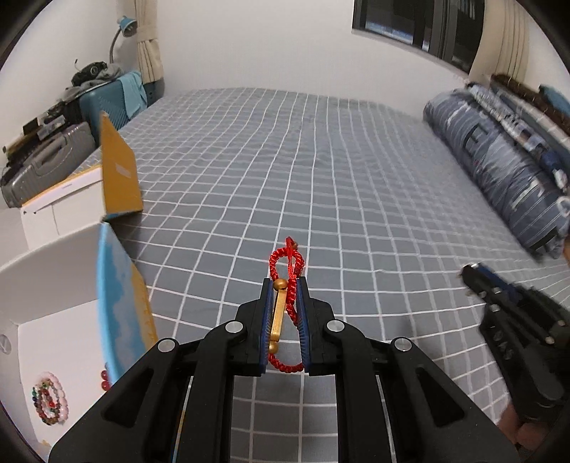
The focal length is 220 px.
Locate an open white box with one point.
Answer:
(46,320)

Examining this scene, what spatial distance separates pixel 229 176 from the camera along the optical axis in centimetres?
46.3

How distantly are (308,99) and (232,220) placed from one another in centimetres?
79.3

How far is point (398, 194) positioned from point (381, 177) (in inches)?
3.06

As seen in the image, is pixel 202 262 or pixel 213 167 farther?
pixel 213 167

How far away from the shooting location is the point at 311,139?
64.6 centimetres

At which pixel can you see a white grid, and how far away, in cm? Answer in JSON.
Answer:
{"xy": [320, 185], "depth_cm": 46.3}

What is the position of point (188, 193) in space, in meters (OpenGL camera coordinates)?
(-0.193, 0.082, -0.410)

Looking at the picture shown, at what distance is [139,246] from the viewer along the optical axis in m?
0.295

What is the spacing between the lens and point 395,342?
6.2 cm

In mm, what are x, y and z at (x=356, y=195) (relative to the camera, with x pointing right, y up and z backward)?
(156, 83, -450)

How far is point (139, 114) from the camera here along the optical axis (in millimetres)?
747

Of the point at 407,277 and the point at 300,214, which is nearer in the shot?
the point at 407,277

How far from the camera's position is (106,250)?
0.489 feet

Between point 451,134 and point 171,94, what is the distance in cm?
142.0

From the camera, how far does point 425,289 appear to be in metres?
0.282

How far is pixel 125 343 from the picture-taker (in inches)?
4.84

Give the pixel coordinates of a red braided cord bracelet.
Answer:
[290,270]

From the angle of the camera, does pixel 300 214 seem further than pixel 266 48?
No

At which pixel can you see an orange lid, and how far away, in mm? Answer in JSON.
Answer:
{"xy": [118, 171], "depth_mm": 222}

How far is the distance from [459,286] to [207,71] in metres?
1.276
